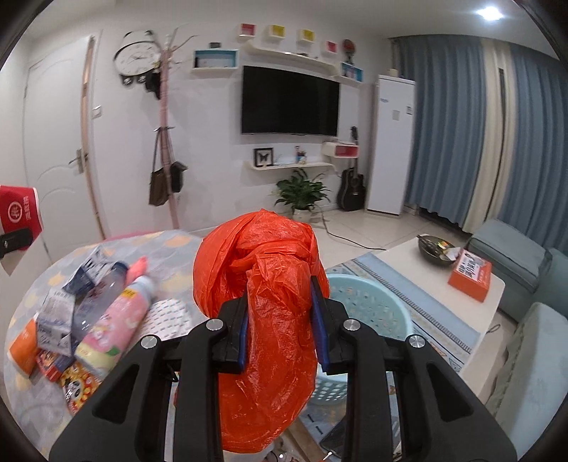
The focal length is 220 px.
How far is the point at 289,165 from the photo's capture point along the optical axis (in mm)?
2006

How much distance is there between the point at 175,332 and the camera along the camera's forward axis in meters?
0.230

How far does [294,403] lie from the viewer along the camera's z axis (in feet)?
0.255

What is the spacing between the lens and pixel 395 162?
2.203 m

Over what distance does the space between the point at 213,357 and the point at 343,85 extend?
8.647 feet

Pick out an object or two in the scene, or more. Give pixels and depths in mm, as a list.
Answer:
- basket (369, 302): 456 mm
- pink bottle (117, 320): 185 mm

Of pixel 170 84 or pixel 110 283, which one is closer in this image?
pixel 110 283

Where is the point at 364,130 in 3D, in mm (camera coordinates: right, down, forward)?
(991, -1245, 2383)

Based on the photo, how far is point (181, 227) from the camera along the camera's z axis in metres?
1.817

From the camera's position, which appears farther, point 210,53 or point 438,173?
point 438,173

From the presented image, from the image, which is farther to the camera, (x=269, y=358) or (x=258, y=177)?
(x=258, y=177)

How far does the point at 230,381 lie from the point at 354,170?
8.755 feet

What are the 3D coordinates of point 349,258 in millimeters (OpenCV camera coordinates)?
(527, 222, 1691)

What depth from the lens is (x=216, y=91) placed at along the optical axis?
1.472 metres

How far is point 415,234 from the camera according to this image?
208.9 cm

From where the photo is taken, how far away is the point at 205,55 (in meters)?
1.248

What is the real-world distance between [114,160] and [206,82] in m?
0.974

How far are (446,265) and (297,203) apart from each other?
141.4cm
